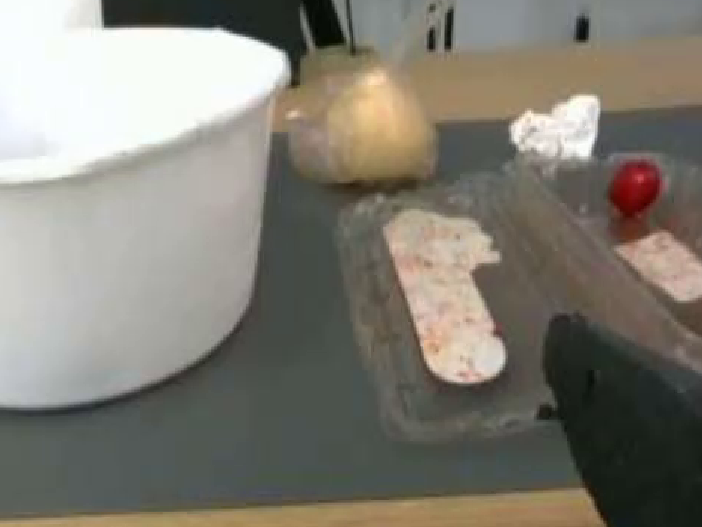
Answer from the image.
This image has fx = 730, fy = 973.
Prompt: How far does pixel column 486, row 300 lie from the point of view of this shot?
A. 8.9 in
B. 15.2 in
C. 5.2 in
Response: B.

Prompt: How much is the distance from pixel column 493, row 477 to pixel column 215, row 150?
A. 2.9 in
B. 5.5 in
Response: B.

Prompt: Distance of pixel column 165, row 288 relative to pixel column 165, row 313? (in inches)
Response: 0.4 in

Prompt: How much is the distance from pixel column 229, row 281 to pixel column 581, row 168?
A. 36.3 in
B. 10.3 in
C. 19.3 in
Response: B.

Prompt: Pixel column 581, row 168 and pixel column 493, row 477: which one is nearer to the camera?
A. pixel column 581, row 168
B. pixel column 493, row 477
Response: B.

Prompt: Camera distance of pixel column 165, row 288?
A. 7.8 in
B. 11.0 in
Response: B.

